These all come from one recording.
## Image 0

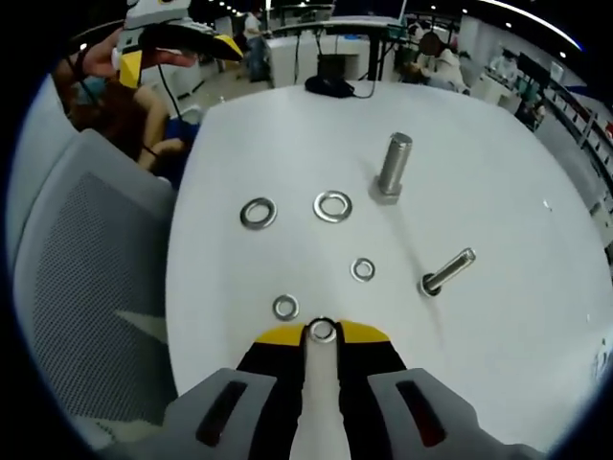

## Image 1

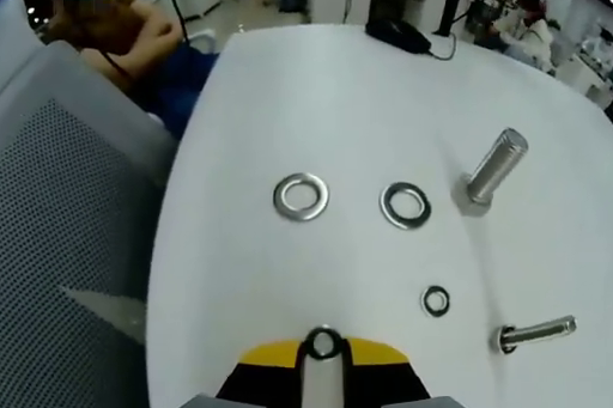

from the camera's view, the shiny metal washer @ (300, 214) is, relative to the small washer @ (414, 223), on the left.
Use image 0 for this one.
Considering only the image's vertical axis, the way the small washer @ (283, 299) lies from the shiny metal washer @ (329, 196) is down.
